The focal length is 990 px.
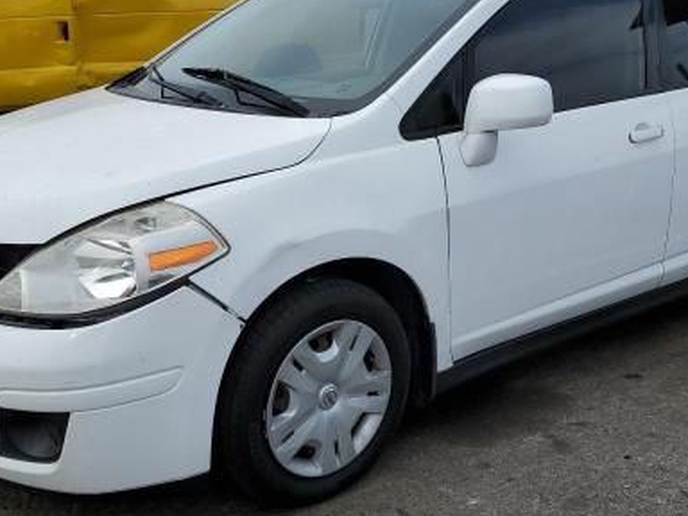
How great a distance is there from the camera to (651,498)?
3017mm

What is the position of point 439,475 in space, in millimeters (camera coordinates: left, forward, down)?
(-307, 3167, 696)

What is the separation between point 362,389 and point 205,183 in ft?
2.62

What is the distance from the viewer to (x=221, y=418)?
8.82 ft

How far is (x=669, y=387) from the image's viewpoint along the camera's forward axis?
12.7ft

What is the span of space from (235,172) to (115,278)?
0.45 metres

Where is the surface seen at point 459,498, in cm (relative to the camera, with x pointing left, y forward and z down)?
(-35, 303, 74)

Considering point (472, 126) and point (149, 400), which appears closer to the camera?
point (149, 400)

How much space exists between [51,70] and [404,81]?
19.4 ft

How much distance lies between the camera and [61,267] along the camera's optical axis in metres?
2.54

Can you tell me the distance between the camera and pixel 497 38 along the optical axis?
3.32 m

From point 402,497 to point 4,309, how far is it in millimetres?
1300

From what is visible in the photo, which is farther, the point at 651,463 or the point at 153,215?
the point at 651,463

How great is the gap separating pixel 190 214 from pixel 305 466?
844 millimetres

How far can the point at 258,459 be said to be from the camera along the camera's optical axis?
108 inches

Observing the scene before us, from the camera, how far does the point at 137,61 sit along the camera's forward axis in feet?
28.4

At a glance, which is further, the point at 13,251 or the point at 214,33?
the point at 214,33

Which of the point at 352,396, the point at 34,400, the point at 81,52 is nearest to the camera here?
the point at 34,400

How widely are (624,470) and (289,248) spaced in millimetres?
1371

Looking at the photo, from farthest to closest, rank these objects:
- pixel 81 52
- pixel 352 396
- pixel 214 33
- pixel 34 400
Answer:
1. pixel 81 52
2. pixel 214 33
3. pixel 352 396
4. pixel 34 400

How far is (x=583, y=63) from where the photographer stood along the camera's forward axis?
3608mm

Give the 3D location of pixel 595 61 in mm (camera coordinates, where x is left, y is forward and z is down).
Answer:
(-927, 3655, -723)

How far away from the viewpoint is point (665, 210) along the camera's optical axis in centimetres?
388
